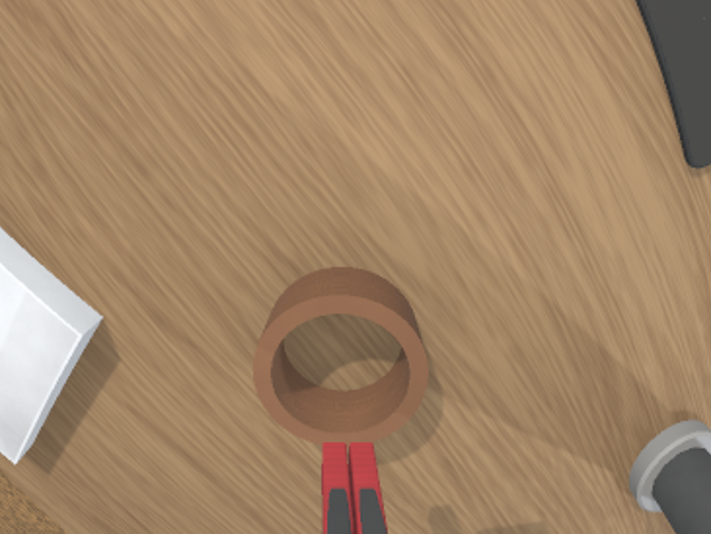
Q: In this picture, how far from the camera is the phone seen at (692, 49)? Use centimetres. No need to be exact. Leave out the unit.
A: 24
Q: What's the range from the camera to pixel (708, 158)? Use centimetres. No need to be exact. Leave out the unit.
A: 26
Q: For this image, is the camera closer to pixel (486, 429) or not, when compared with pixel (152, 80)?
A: No
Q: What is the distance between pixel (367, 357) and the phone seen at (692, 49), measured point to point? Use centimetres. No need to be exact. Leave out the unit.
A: 30
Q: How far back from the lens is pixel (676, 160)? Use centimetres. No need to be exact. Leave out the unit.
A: 27
